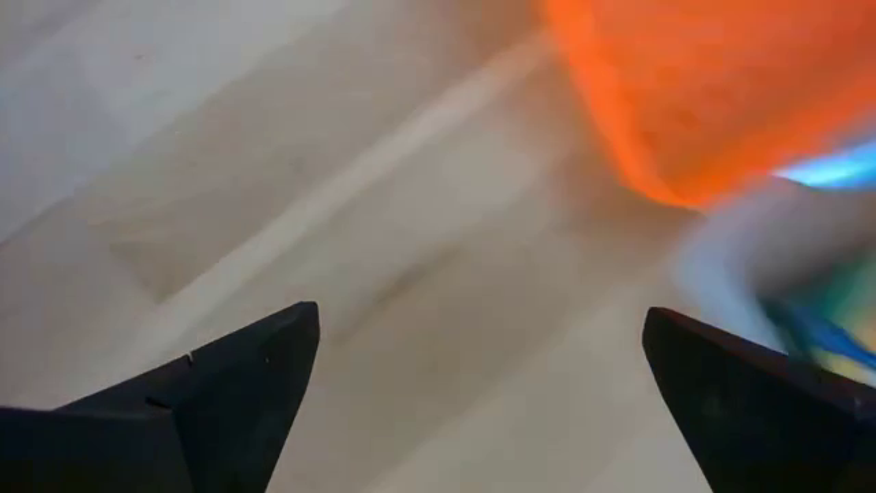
pre-approach gripper alignment for the orange perforated lid ... right: 93 mm and up: 58 mm
the orange perforated lid approach depth from the gripper tips ... 75 mm
